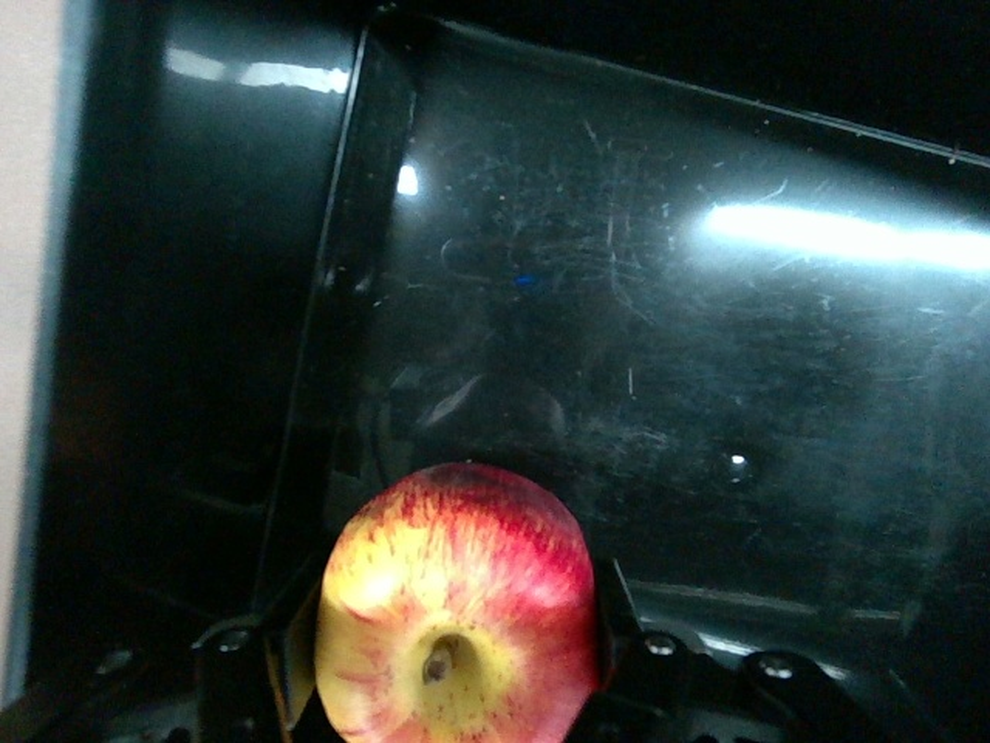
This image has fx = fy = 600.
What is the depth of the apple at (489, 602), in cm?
13.1
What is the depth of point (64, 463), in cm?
10.6
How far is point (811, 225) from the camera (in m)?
0.179
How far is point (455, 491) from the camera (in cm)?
14.1
